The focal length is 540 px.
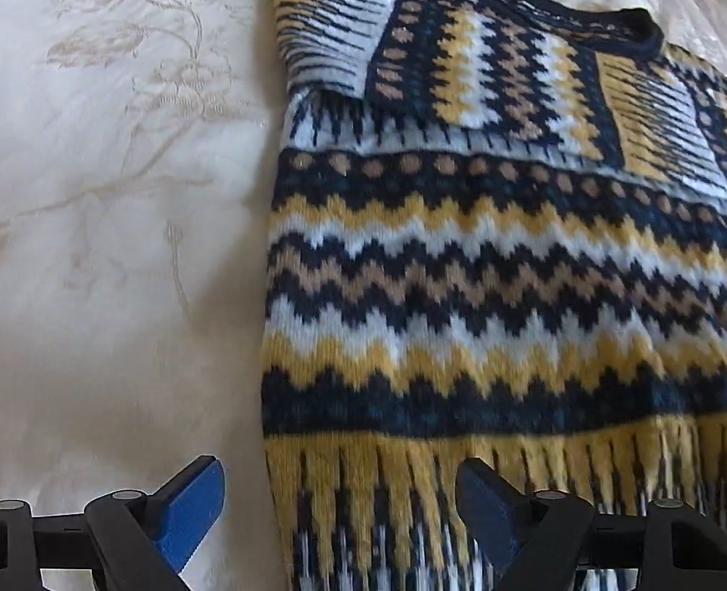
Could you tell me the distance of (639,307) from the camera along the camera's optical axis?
222 millimetres

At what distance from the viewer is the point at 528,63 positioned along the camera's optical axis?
0.991 feet

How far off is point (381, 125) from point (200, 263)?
0.370 feet

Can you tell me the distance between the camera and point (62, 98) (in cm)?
22.9

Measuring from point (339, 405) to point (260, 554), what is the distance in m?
0.054

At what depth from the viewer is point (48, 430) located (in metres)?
0.152

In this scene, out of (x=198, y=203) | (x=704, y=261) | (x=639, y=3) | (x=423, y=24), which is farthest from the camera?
(x=639, y=3)

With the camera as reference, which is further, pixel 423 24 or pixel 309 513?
pixel 423 24

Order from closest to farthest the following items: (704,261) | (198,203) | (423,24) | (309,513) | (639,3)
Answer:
(309,513) < (198,203) < (704,261) < (423,24) < (639,3)

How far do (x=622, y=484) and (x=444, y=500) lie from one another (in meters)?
0.074

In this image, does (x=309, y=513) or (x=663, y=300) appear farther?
(x=663, y=300)

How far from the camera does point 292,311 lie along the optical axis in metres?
0.181

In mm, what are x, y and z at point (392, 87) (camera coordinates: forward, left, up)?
(266, -16, 108)

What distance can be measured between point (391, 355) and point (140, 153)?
14.5cm

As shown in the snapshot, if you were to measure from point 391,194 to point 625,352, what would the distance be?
118 millimetres

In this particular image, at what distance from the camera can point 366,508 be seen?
15.8 cm

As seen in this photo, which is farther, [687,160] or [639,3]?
[639,3]

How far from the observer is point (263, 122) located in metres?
0.247

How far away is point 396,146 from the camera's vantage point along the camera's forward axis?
0.249m

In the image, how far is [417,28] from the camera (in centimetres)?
30.0

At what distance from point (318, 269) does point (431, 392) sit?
0.059 metres

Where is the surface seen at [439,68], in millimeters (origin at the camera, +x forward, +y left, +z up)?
(281, -43, 127)

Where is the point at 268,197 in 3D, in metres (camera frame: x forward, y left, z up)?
(0.225, 0.040, 0.042)
